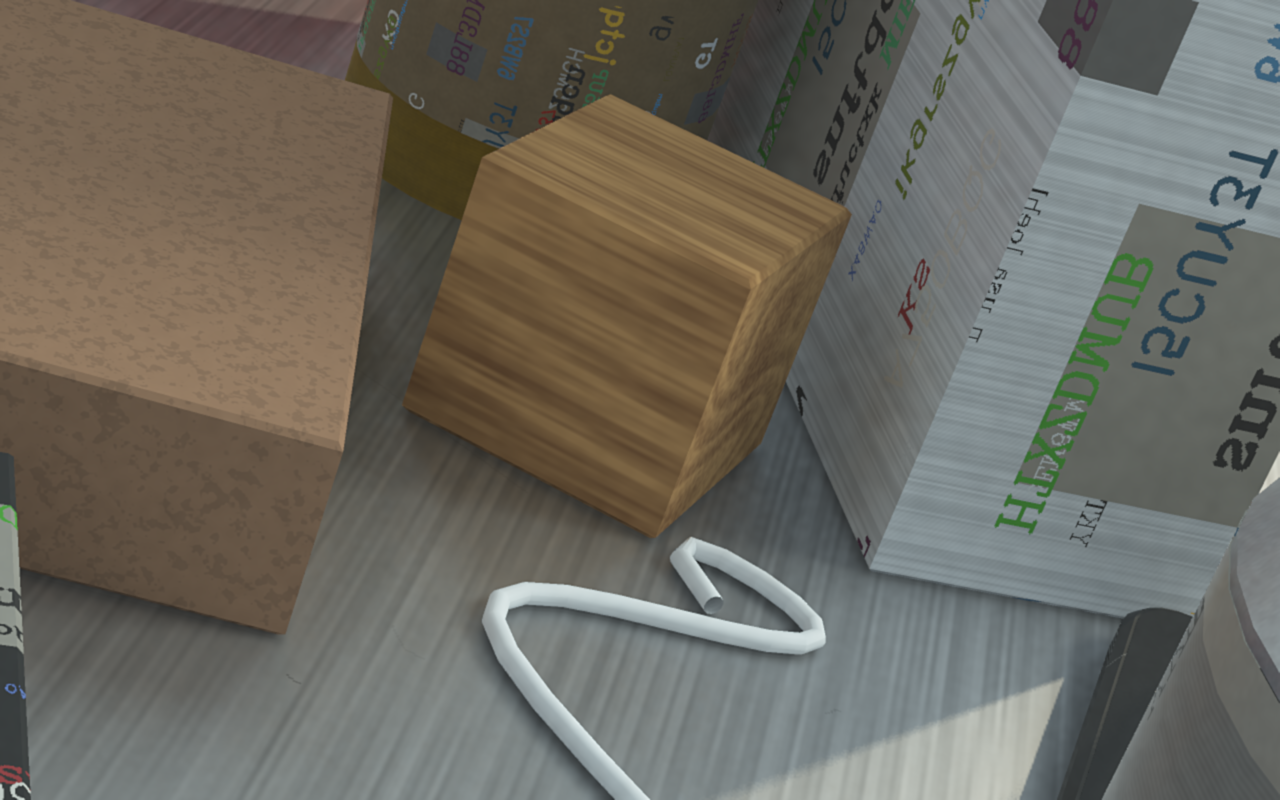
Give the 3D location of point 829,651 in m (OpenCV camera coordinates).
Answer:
(0.026, 0.035, 0.369)

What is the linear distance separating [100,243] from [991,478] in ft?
0.439

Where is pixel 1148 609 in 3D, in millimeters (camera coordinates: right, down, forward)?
(76, 31, 394)

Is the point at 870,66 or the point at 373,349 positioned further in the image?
the point at 870,66

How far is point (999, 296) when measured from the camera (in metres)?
0.372

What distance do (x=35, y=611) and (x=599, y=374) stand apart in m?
0.093

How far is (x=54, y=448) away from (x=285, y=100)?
103 mm

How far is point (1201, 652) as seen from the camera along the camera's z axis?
0.500ft

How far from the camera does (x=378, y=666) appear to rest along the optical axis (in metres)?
0.330

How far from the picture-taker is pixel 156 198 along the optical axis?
1.176 ft

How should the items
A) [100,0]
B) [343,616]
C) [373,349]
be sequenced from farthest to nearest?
[100,0] > [373,349] > [343,616]

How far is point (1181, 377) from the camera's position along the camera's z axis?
385 millimetres

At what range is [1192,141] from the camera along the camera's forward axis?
1.199ft

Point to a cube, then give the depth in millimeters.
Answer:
(623, 310), 370 millimeters

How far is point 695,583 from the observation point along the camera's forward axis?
1.210 ft

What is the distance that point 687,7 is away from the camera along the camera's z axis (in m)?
0.444

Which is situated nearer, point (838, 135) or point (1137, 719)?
point (1137, 719)

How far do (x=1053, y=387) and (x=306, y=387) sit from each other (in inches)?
4.54
